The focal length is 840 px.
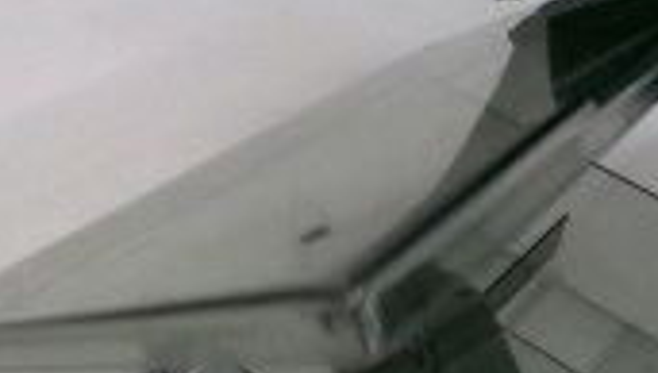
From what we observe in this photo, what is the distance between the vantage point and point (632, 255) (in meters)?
0.250

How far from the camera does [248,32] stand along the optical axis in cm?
37.2

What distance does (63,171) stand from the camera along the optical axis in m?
0.276

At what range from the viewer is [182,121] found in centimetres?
31.0

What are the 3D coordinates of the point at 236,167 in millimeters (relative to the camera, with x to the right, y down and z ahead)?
(-31, -6, 281)

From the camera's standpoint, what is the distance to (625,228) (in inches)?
9.76

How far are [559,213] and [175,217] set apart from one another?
0.385ft

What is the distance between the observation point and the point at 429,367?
85mm

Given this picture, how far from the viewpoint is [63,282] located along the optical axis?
225 mm

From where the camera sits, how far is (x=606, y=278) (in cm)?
26.0

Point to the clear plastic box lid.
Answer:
(271, 217)

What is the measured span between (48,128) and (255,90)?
0.272 feet

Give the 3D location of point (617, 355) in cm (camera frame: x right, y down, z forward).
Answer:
(8.7, 5.1, 24.7)
